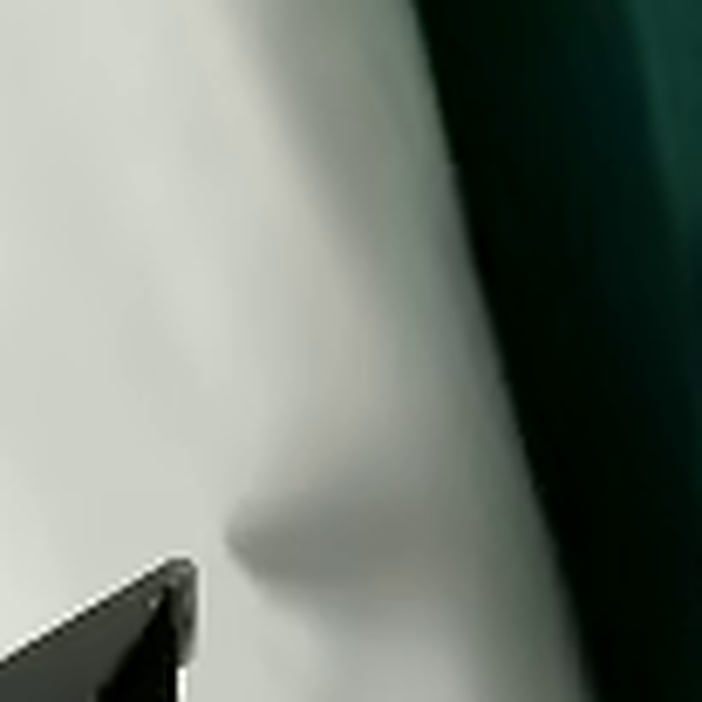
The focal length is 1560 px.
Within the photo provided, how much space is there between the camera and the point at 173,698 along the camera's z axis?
0.16 meters

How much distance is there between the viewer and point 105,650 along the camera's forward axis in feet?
0.46

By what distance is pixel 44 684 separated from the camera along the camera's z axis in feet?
0.43

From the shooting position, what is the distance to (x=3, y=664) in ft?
0.45
